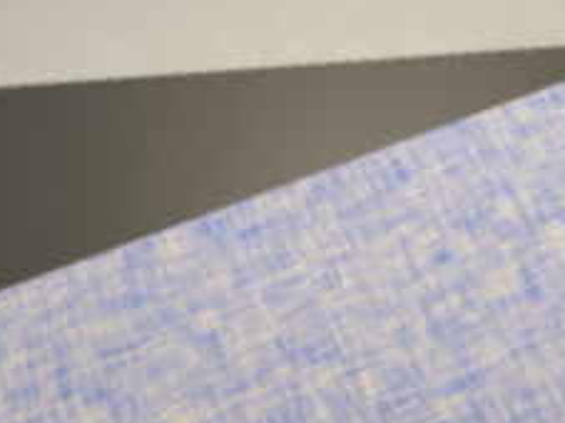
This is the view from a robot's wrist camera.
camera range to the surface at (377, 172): 0.374 meters.
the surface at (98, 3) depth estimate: 1.415 meters.
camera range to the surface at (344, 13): 1.357 meters.
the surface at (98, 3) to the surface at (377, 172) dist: 1.164 meters.
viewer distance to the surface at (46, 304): 0.362 meters.
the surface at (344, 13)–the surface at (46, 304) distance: 1.102 meters.
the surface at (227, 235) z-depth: 0.367 meters.
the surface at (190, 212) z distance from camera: 0.376 meters.
